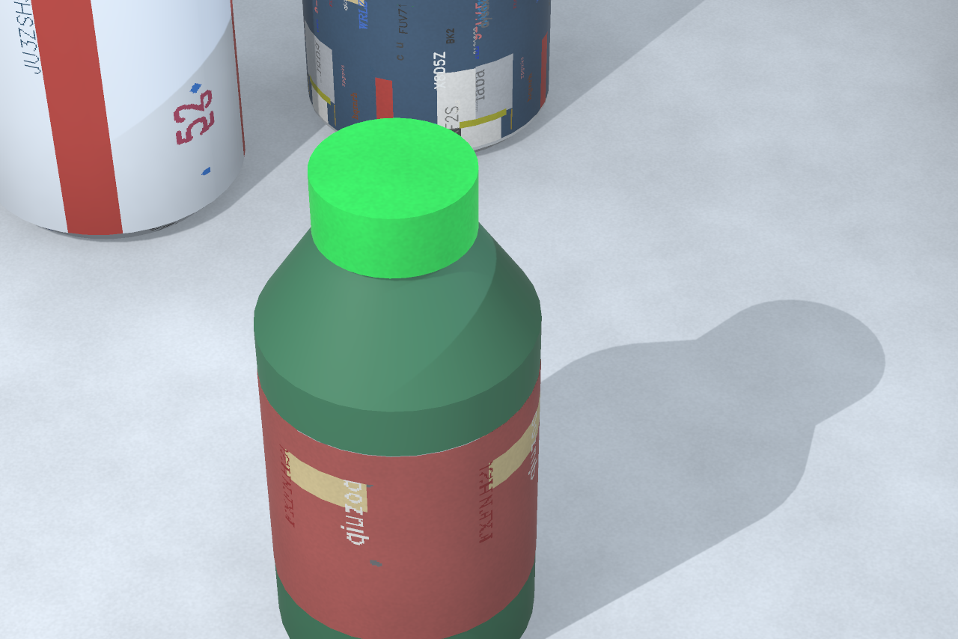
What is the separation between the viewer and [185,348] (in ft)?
1.628

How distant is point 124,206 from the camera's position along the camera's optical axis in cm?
51.5

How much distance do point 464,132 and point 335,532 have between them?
0.180m

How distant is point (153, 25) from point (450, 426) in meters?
0.161

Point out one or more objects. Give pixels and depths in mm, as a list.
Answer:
- bottle (400, 399): 367 mm

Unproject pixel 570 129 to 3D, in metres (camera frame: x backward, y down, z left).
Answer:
(-0.565, -0.051, -0.025)

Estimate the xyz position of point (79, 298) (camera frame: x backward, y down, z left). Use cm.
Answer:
(-51.1, -0.5, 9.8)

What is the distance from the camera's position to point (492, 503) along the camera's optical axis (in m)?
0.391

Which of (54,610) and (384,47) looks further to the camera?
(384,47)

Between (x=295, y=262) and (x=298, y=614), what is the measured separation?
0.079 metres

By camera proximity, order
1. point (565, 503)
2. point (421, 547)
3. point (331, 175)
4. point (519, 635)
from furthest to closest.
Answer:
point (565, 503)
point (519, 635)
point (421, 547)
point (331, 175)

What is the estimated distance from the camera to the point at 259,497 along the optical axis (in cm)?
45.8

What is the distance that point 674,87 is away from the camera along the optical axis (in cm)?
58.1

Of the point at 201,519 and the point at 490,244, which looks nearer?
the point at 490,244

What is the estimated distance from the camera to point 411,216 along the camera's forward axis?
1.164ft

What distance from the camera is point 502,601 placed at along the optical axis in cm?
41.2

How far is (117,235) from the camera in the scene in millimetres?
523

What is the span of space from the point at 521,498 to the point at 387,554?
0.029m
